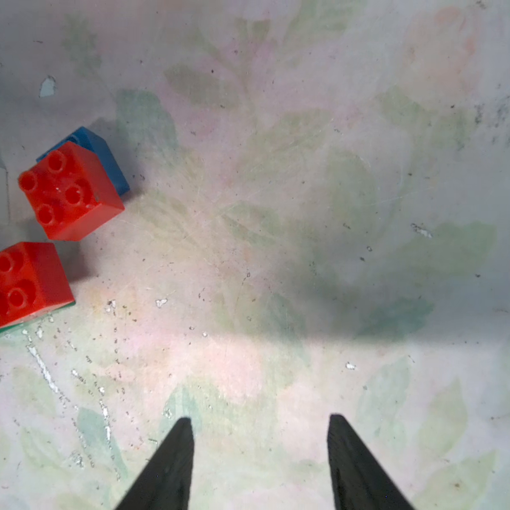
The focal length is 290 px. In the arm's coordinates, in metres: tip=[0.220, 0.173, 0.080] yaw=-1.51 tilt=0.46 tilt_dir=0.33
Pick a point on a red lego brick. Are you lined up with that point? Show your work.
Red lego brick: pixel (67, 186)
Spot straight below the gripper: (269, 353)
Gap right in the picture ≈ -0.089 m
Gap up in the picture ≈ 0.081 m
Picture right, in the arm's axes = (cos(yaw), sin(yaw)) = (cos(-1.51), sin(-1.51)) = (0.061, -0.998)
Picture up, in the arm's axes = (-sin(yaw), cos(yaw)) = (0.998, 0.061)
Move = gap right × picture right + gap up × picture up = -0.089 × (0.061, -0.998) + 0.081 × (0.998, 0.061) = (0.075, 0.094) m
New position = tip + move = (0.220, 0.173) + (0.075, 0.094) = (0.295, 0.267) m
Distance to move = √(0.075² + 0.094²) = 0.120 m
Lined up (within 0.02 m)? 0.120 ≥ 0.02, so no
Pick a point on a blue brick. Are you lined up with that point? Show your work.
Blue brick: pixel (118, 181)
Spot straight below the gripper: (269, 353)
Gap right in the picture ≈ -0.086 m
Gap up in the picture ≈ 0.090 m
Picture right, in the arm's axes = (cos(yaw), sin(yaw)) = (cos(-1.51), sin(-1.51)) = (0.061, -0.998)
Picture up, in the arm's axes = (-sin(yaw), cos(yaw)) = (0.998, 0.061)
Move = gap right × picture right + gap up × picture up = -0.086 × (0.061, -0.998) + 0.090 × (0.998, 0.061) = (0.085, 0.091) m
New position = tip + move = (0.220, 0.173) + (0.085, 0.091) = (0.305, 0.264) m
Distance to move = √(0.085² + 0.091²) = 0.125 m
Lined up (within 0.02 m)? 0.125 ≥ 0.02, so no
